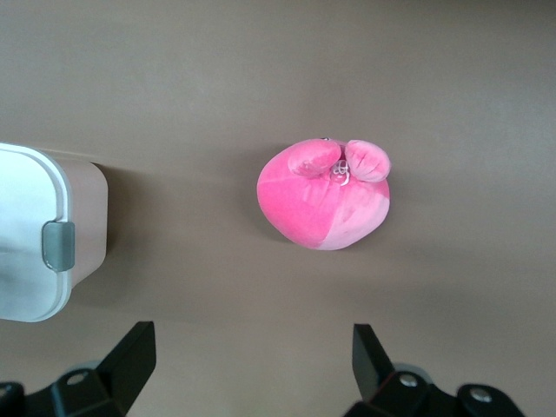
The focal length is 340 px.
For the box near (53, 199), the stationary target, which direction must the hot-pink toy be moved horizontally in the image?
left
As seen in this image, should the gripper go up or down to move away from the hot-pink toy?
down
